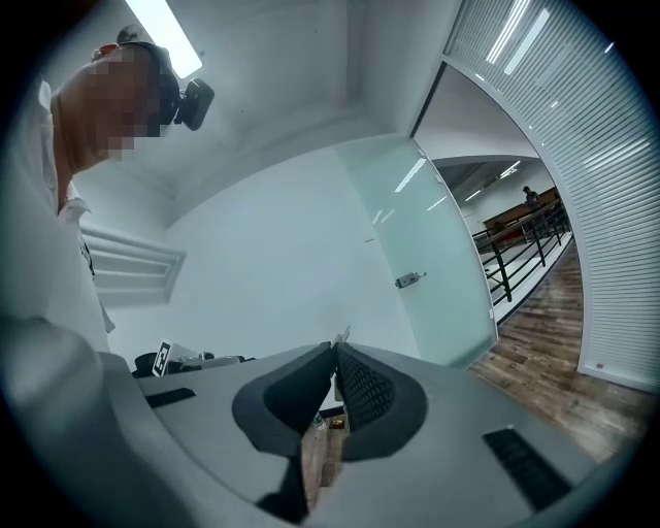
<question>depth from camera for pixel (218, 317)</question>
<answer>115.9 cm</answer>
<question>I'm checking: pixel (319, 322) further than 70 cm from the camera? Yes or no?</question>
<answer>yes</answer>
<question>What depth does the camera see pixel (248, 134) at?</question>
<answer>146.9 cm</answer>
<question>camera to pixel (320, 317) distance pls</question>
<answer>111.2 cm</answer>
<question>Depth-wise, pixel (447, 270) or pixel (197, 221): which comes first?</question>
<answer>pixel (447, 270)</answer>
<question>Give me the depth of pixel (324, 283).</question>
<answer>114.8 cm</answer>
